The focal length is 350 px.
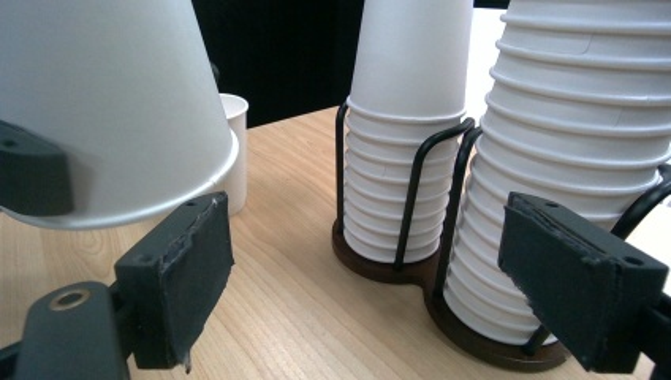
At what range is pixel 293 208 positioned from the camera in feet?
1.22

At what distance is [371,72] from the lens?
0.738ft

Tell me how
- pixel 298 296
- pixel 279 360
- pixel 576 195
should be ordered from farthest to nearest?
pixel 298 296 → pixel 279 360 → pixel 576 195

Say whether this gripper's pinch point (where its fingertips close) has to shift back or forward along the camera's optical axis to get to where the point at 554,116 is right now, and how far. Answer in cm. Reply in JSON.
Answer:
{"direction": "forward", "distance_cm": 4.1}

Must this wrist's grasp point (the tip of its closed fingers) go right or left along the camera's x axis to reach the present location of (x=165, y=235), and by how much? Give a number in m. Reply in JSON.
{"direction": "left", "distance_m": 0.044}

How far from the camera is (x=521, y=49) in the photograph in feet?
0.52

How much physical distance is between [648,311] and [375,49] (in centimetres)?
19.4

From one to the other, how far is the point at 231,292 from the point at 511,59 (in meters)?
0.24

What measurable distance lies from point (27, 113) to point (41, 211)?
0.03m

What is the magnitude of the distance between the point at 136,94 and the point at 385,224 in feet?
0.64

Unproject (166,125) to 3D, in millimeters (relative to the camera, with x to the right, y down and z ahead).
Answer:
(-54, -21, 111)

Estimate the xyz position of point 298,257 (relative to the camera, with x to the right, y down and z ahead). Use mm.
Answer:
(-32, 60, 305)

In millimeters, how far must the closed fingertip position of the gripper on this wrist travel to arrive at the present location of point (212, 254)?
49

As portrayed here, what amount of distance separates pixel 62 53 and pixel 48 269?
0.932 ft

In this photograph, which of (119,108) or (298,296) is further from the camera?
(298,296)

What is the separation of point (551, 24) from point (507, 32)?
2.5 cm

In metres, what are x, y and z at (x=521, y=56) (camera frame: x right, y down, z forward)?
(0.087, -0.062, 0.160)

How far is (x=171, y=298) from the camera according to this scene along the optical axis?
0.07 m

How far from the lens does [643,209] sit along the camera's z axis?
0.511 ft

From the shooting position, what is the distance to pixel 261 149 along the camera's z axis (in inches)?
19.57

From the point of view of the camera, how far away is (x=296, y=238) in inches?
12.91

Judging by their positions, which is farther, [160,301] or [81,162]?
[81,162]

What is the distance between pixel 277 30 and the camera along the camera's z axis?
4.024 ft

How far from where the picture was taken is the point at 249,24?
116.5 cm

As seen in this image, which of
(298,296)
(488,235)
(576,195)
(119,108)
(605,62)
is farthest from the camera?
(298,296)

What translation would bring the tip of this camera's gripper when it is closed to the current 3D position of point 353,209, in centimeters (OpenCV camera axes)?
(0.6, 1.0, 16.5)

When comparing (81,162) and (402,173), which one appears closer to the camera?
(81,162)
